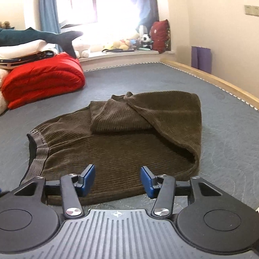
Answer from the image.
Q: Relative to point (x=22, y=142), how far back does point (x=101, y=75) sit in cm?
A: 71.6
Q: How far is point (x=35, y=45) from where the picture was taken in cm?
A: 73.0
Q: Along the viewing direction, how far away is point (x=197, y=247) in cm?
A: 3.6
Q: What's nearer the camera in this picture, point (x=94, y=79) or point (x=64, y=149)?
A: point (x=64, y=149)
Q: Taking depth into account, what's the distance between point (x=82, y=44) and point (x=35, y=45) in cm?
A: 61.0
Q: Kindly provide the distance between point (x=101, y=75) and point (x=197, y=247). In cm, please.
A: 128.5
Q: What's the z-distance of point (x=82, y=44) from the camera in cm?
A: 125.0
